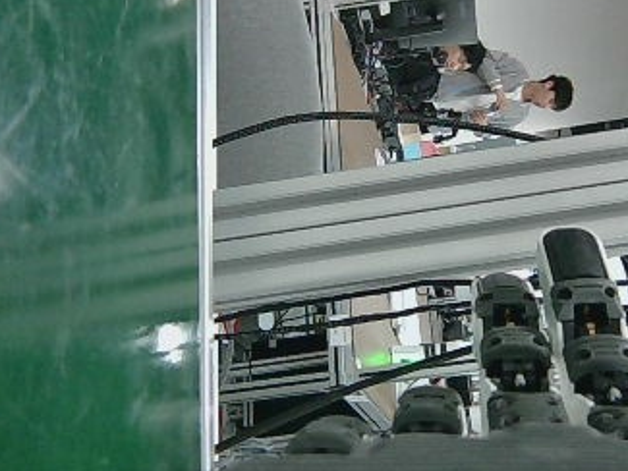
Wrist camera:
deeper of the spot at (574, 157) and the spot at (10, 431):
spot at (574, 157)
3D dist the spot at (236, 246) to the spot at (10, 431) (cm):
27.6
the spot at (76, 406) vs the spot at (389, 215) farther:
spot at (389, 215)
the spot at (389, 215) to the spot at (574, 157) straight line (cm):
10.2
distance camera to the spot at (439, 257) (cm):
46.3
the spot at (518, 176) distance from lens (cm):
46.0
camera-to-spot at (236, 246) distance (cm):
47.6
